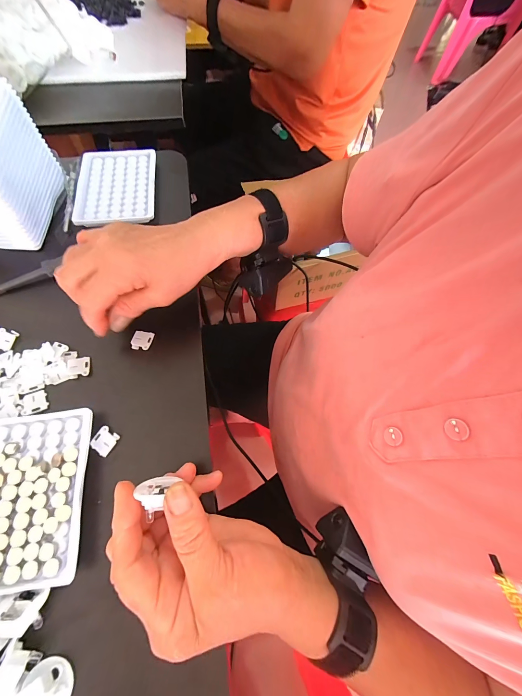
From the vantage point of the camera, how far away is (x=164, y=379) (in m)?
0.284

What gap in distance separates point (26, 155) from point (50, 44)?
0.264 m

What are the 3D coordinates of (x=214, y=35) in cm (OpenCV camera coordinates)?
(-9.2, -61.1, 53.1)

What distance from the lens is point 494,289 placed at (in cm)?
15.4

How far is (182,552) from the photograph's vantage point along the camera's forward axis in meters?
0.160

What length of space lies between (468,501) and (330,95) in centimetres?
77.1

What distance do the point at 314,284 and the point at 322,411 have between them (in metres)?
0.413

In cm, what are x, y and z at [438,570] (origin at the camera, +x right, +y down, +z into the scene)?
(10.8, 13.6, 16.5)

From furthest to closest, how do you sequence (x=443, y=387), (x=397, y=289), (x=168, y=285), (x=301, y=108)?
(x=301, y=108) > (x=168, y=285) > (x=397, y=289) > (x=443, y=387)

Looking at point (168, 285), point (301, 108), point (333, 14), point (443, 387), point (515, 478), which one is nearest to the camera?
point (515, 478)

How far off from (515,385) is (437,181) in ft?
0.485

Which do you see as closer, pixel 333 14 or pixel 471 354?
pixel 471 354

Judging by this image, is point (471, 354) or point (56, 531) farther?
point (56, 531)

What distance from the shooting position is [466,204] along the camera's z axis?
0.170 meters

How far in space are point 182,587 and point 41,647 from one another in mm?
140

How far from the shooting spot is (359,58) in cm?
55.0

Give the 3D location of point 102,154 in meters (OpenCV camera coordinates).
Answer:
(-0.221, -0.270, 0.379)

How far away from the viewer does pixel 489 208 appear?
160 millimetres

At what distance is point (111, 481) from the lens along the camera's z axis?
9.44 inches

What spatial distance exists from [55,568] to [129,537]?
3.68 inches

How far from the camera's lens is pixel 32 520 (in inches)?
8.43

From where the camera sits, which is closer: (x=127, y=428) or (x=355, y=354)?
(x=355, y=354)

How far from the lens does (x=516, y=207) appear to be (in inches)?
5.86
